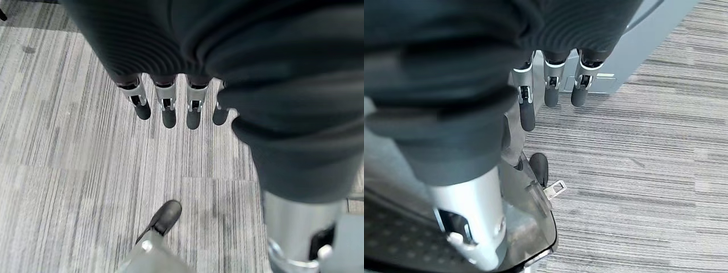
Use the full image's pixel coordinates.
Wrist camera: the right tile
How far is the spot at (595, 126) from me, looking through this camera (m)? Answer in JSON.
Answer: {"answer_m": 0.571}
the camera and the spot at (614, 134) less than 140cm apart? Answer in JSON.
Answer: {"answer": true}
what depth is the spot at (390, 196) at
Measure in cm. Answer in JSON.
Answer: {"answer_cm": 8.7}
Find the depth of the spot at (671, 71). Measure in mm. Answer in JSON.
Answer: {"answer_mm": 586}
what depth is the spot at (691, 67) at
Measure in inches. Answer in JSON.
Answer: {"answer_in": 23.1}
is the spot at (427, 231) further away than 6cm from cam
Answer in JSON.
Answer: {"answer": true}
